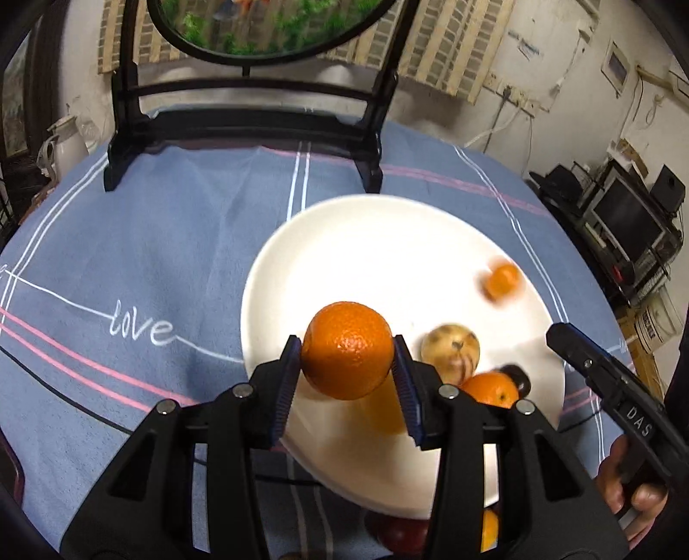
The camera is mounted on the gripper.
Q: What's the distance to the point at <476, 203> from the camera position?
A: The distance from the camera to the point at <476, 203> is 337 millimetres.
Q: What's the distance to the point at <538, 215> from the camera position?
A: The distance from the camera to the point at <538, 215> is 382 millimetres.
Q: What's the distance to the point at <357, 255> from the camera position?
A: The distance from the camera to the point at <357, 255> is 215 millimetres.
